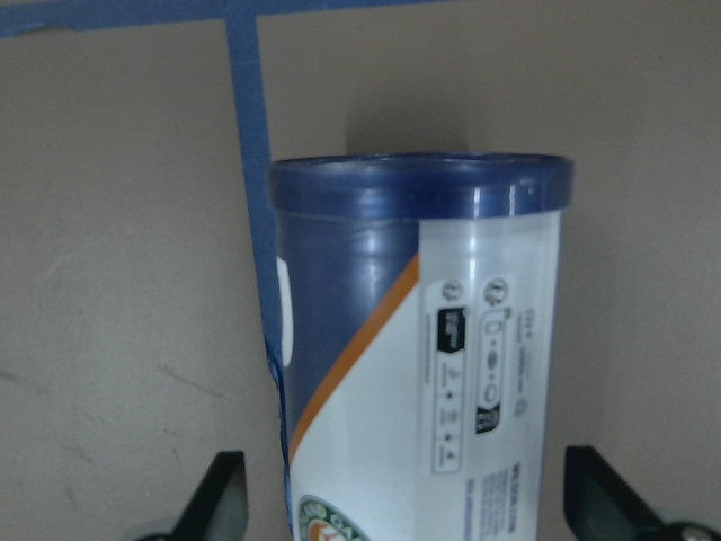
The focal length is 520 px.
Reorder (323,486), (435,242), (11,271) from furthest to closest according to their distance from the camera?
(11,271) > (323,486) > (435,242)

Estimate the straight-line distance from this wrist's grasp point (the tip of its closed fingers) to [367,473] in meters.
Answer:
0.038

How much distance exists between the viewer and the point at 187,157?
17.9cm

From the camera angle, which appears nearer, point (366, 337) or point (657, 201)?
point (366, 337)

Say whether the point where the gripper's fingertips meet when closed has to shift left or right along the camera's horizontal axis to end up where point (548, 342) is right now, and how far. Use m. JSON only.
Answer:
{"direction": "right", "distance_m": 0.033}

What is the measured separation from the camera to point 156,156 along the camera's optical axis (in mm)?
179

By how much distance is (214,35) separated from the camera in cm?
16.9

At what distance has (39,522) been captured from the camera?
219mm

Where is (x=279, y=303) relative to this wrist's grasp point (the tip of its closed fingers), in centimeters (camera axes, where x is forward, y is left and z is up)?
(3.0, 4.2, 4.6)

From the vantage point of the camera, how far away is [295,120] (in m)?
0.174

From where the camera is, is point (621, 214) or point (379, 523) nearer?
point (379, 523)

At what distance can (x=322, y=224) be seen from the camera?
0.116m

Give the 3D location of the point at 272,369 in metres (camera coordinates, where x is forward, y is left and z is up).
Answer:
(0.197, 0.034, -0.036)

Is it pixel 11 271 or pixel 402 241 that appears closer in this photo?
pixel 402 241

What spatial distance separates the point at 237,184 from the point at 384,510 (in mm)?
114

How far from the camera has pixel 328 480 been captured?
132 millimetres

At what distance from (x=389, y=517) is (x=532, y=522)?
0.041 metres

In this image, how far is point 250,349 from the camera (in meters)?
0.195

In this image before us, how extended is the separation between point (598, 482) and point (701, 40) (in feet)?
0.453

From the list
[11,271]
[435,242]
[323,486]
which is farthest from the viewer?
[11,271]

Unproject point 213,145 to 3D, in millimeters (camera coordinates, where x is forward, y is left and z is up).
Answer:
(178, 50, 43)

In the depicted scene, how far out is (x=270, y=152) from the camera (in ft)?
0.582

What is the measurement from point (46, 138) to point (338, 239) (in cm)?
12.8

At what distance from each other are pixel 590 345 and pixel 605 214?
0.047m

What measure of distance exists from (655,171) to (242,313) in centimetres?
15.0

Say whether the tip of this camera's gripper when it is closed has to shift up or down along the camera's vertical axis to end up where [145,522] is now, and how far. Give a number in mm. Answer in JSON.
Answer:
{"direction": "down", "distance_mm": 46}

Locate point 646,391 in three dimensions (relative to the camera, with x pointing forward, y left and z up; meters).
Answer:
(0.191, -0.104, -0.044)
